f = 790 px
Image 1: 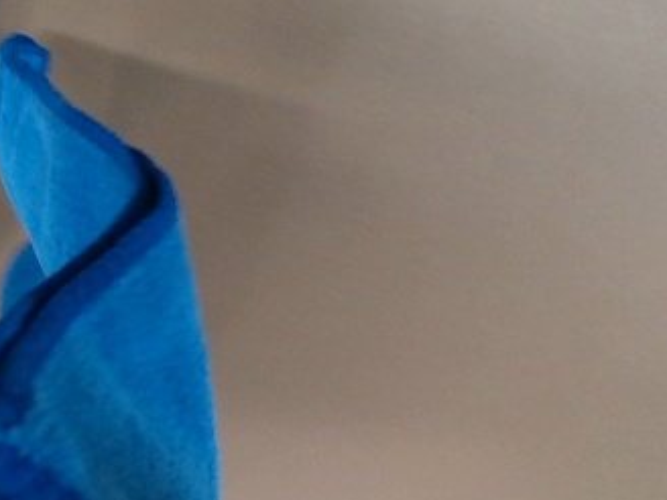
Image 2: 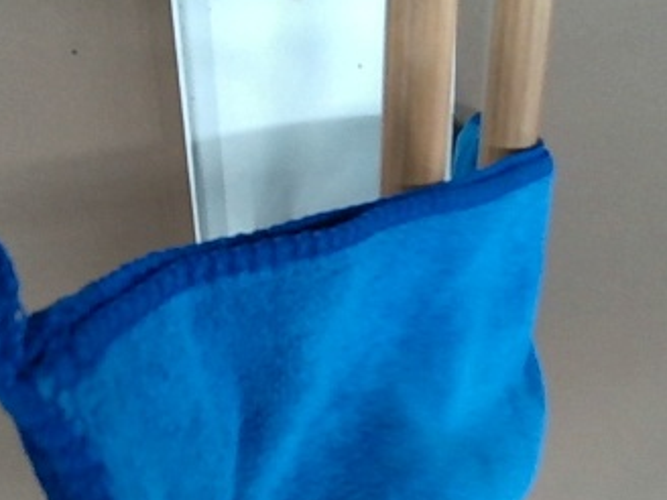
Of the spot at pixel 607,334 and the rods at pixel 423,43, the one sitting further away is the spot at pixel 607,334.
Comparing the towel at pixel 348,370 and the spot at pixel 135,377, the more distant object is the towel at pixel 348,370.
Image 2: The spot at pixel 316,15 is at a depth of 11.7 inches.
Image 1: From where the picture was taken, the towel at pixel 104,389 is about 6.7 inches away.
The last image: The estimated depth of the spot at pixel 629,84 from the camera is 14.1 inches.
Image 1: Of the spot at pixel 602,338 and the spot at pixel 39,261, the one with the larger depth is the spot at pixel 602,338.
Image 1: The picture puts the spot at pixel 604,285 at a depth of 21.3 inches.
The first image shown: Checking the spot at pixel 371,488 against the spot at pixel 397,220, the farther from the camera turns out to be the spot at pixel 371,488.
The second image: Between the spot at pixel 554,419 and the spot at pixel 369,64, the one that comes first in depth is the spot at pixel 369,64.
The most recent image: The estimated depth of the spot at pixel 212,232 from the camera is 12.4 inches.
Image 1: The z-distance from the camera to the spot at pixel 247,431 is 19.6 inches.
